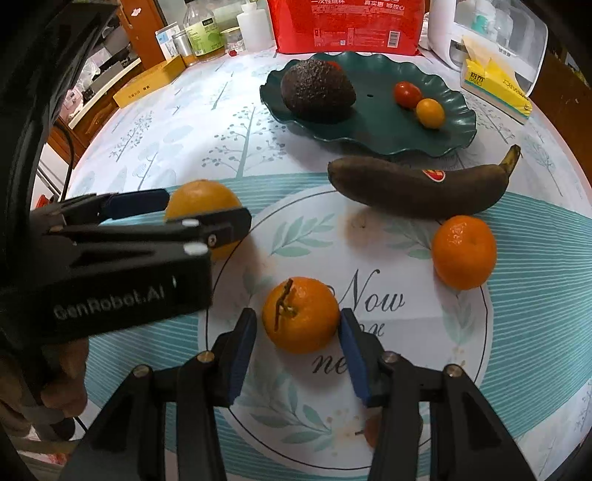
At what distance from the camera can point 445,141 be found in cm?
15.3

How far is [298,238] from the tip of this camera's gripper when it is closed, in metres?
0.051

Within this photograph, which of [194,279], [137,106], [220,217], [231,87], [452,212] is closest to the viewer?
[194,279]

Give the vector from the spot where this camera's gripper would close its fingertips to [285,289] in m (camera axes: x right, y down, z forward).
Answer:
(-0.007, -0.020, -0.023)

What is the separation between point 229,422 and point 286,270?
4.23 inches

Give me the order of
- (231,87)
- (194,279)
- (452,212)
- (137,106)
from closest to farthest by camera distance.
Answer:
(194,279) < (452,212) < (231,87) < (137,106)

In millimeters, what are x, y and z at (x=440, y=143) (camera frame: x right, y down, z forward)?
(128, -99, 153)

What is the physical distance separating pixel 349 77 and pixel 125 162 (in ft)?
1.052

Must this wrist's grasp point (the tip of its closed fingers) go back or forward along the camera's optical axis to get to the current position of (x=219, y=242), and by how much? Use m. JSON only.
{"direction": "back", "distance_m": 0.035}

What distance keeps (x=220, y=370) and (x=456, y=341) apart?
13.6cm

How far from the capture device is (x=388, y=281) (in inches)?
5.18

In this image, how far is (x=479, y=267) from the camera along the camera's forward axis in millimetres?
96

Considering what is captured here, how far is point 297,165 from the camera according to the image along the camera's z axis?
174 millimetres

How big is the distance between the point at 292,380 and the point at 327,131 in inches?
7.36

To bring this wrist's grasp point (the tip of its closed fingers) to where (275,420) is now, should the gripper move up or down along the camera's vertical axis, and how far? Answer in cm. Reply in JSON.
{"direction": "down", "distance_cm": 6.2}

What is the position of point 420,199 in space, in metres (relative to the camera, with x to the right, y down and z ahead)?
(0.077, -0.034, 0.123)

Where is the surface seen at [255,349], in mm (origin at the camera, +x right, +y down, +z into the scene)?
(-25, 57, 126)

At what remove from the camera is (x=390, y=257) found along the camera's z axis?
0.137 metres

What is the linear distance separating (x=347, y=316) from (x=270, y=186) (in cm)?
11.4

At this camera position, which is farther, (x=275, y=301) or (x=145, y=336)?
(x=145, y=336)

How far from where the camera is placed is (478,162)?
15.8 cm

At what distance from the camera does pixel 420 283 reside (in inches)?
5.04

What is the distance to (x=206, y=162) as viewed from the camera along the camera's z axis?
0.631ft

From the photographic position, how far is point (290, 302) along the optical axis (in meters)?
0.104

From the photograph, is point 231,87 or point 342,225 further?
point 231,87

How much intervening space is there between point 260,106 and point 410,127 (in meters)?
0.167

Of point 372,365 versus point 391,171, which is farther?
point 391,171
